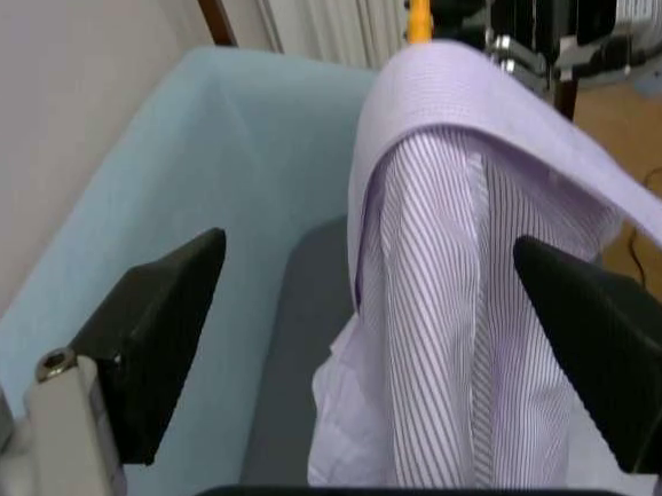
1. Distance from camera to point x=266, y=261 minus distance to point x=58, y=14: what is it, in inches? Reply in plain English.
The distance from the camera to point x=266, y=261 exceeds that to point x=58, y=14 by 11.5 inches.
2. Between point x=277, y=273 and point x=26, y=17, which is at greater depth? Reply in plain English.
Between point x=26, y=17 and point x=277, y=273, the one that lies farther from the camera is point x=277, y=273.
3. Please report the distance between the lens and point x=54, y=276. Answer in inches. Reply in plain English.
The depth of point x=54, y=276 is 17.0 inches.
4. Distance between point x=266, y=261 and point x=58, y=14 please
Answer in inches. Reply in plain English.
Measured in 3D, the distance from point x=266, y=261 to point x=58, y=14 is 18.2 inches.
